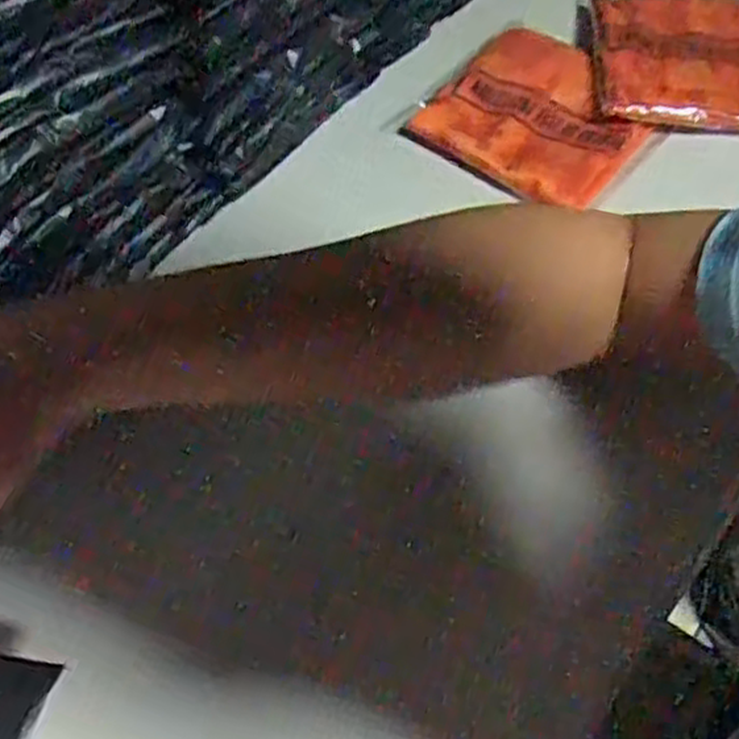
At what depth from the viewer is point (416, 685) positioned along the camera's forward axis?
0.412 metres

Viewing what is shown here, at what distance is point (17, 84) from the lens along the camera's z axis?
0.362m

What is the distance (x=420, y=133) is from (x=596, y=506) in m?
0.255

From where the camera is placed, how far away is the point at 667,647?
371 millimetres

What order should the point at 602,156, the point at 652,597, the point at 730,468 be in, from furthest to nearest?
the point at 602,156
the point at 652,597
the point at 730,468

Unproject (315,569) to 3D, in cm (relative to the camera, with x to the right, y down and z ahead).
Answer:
(-2.7, 10.1, 41.8)

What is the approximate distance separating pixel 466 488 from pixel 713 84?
300mm

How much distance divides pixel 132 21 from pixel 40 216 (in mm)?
100

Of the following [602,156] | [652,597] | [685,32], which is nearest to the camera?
[652,597]

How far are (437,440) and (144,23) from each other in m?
0.241

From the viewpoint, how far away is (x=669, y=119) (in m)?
0.489

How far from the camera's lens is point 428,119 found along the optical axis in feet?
1.642

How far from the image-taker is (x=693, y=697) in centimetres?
36.8

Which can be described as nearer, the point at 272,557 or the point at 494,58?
the point at 272,557

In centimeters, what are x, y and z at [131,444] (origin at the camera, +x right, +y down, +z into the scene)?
(-11.3, 3.6, 40.7)

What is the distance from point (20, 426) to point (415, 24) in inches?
14.07

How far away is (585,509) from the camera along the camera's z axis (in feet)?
1.269

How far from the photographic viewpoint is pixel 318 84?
490mm

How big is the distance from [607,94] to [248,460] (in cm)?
30.6

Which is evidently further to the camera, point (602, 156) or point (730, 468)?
point (602, 156)

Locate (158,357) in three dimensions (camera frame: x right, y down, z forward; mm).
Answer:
(-99, -6, 402)

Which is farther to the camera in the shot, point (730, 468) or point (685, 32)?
point (685, 32)

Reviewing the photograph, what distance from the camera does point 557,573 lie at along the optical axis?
1.295ft
